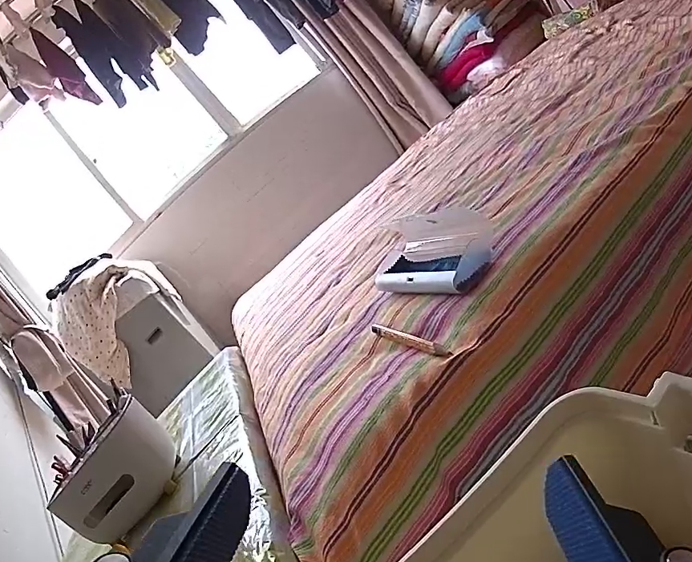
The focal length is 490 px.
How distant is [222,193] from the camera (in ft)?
9.207

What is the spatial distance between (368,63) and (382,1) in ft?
1.490

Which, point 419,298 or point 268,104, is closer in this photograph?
point 419,298

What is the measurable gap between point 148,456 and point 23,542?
0.816 m

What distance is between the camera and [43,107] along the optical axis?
2231 mm

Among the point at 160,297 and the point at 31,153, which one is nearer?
the point at 160,297

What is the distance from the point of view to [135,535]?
0.567 meters

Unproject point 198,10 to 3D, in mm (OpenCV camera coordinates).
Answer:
(-736, -1320, 2060)

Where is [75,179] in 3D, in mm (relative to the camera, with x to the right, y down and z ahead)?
(-1604, -630, 2574)

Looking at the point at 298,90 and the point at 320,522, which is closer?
the point at 320,522

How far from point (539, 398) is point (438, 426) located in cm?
7.9

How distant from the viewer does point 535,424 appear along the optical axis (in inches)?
8.86

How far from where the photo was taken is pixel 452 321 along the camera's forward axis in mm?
394

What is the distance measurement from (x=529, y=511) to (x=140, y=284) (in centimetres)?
221.4

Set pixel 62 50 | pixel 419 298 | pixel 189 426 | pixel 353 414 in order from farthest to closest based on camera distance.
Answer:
1. pixel 62 50
2. pixel 189 426
3. pixel 419 298
4. pixel 353 414

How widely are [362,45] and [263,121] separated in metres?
0.746

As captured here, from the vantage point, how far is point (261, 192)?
9.382 feet

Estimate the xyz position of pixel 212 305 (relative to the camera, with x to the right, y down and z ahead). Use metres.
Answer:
(-0.775, 0.133, 2.802)

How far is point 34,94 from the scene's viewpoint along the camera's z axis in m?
1.982

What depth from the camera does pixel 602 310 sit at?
357 mm

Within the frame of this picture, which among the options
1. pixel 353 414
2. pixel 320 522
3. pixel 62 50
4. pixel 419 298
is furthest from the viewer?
pixel 62 50

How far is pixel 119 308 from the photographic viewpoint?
2113 millimetres

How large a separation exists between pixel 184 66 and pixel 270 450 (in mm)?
2835
